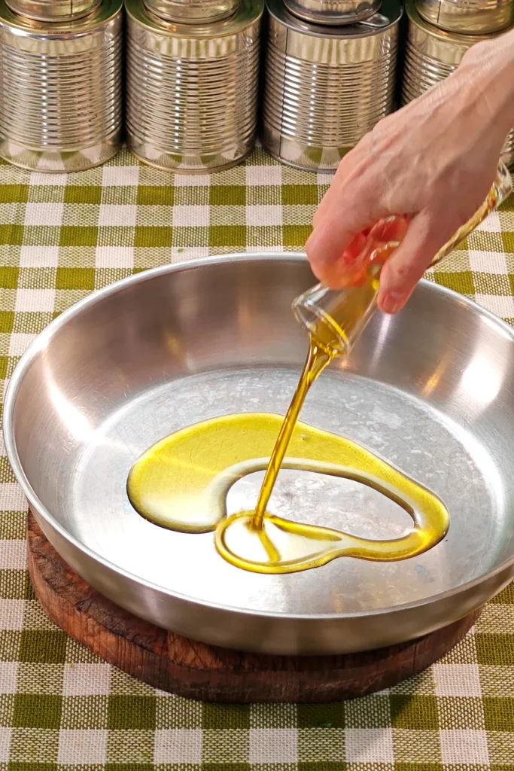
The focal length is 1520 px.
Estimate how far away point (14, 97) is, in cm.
112.3
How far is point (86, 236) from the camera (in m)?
1.118
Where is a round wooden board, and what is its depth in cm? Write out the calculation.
Position in the image: (212, 661)
Endpoints: (36, 596), (415, 673)
Size in the image = sqrt((415 - 36)^2 + (673 - 596)^2) = 387 px
Physical size ≈ 20.5 cm
Depth = focal length * physical size / size in the image = 1520 * 20.5 / 387 = 80.5 cm
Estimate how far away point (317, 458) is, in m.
0.900
